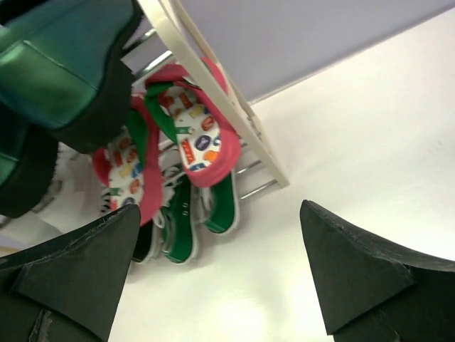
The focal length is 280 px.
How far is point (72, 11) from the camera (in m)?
0.231
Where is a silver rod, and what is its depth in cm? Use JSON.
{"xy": [166, 57], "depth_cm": 27.4}
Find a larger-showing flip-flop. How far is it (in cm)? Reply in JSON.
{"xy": [206, 138], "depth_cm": 37.4}
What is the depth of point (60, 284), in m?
0.080
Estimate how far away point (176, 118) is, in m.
0.426
